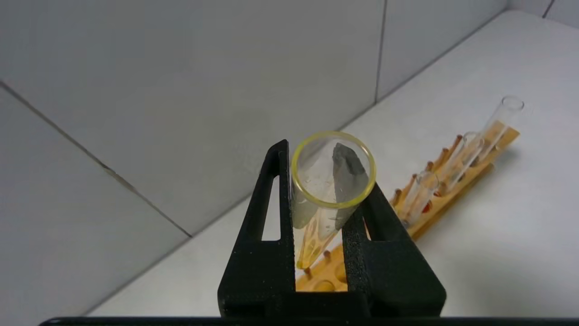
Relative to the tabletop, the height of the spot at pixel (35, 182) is 8.9 inches.
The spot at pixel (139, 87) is 10.1 inches above the tabletop.
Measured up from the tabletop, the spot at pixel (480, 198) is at 0.0 inches.
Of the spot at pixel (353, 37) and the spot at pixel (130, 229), the spot at pixel (130, 229) is lower.
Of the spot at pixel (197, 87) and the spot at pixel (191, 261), the spot at pixel (191, 261) is lower.
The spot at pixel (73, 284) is 2.8 inches above the tabletop.
